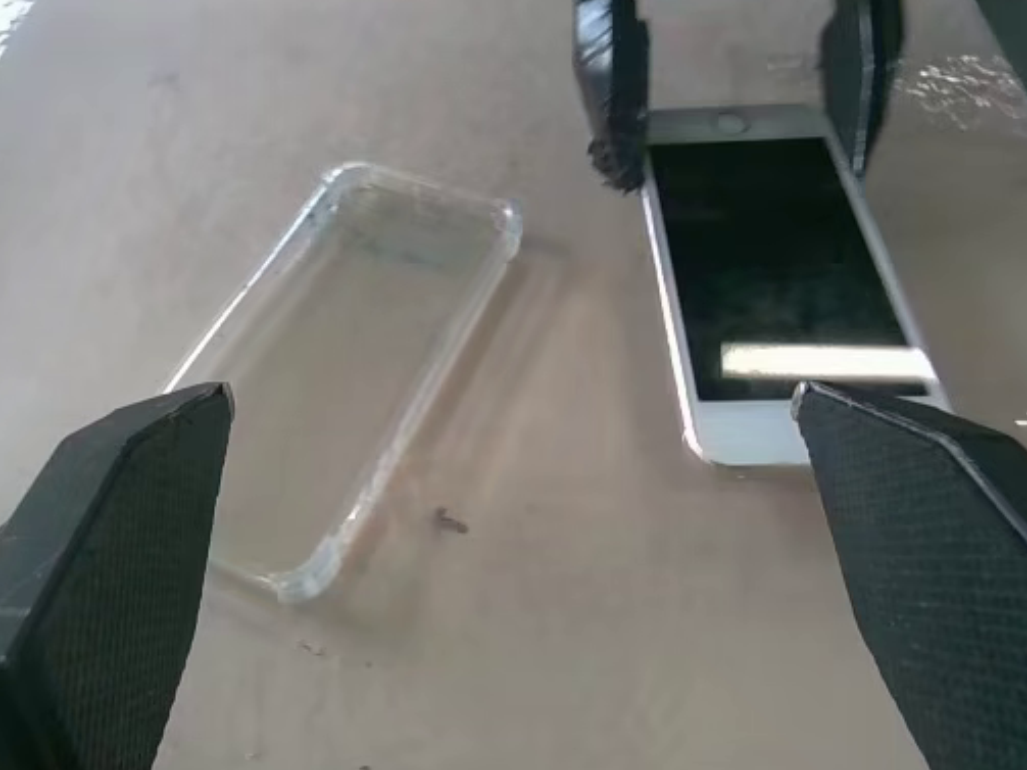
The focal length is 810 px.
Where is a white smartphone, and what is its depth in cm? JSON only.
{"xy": [778, 289], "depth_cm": 19.7}
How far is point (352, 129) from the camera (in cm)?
26.4
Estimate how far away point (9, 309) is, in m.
0.225
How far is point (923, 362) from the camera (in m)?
0.183
